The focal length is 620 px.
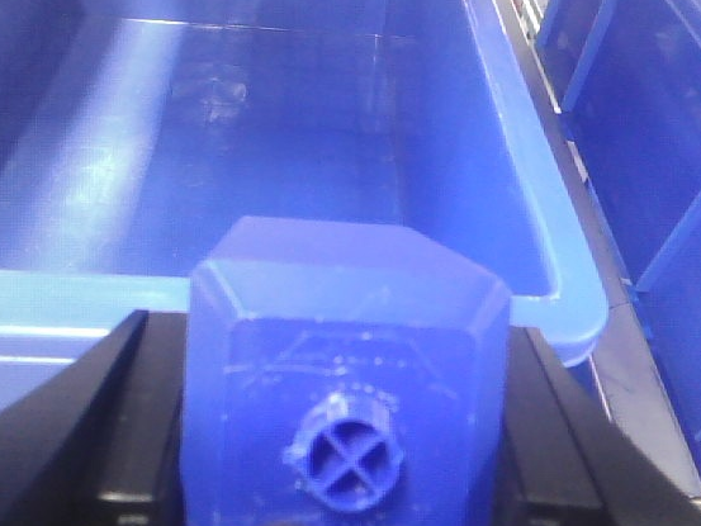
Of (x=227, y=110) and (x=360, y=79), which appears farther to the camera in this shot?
(x=360, y=79)

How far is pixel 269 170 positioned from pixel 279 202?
3.4 centimetres

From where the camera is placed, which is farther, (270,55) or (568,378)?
(270,55)

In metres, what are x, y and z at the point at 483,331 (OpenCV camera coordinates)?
(0.016, 0.008, 0.076)

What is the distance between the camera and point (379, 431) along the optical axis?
0.074 m

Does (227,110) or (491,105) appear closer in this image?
(491,105)

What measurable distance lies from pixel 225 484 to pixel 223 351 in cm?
1.7

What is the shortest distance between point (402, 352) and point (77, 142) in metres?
0.457

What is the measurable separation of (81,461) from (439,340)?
0.044 metres

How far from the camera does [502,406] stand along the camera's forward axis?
0.083 meters

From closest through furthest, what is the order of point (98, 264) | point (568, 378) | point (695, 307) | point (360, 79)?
point (568, 378)
point (695, 307)
point (98, 264)
point (360, 79)

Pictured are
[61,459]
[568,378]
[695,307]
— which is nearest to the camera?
[61,459]

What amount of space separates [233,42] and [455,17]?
11.42 inches

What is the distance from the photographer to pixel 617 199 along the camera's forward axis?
446 millimetres

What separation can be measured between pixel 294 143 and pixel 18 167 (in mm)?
202

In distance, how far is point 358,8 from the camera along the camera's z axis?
0.572m

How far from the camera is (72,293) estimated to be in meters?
0.186

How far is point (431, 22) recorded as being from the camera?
15.73 inches

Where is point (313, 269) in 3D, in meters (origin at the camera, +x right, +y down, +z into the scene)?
(-0.005, 0.001, 0.080)

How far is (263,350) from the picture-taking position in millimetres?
72

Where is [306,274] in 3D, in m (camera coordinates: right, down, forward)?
(-0.006, 0.001, 0.079)

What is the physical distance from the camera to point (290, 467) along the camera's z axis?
0.075 meters

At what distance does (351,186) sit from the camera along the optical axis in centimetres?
46.4
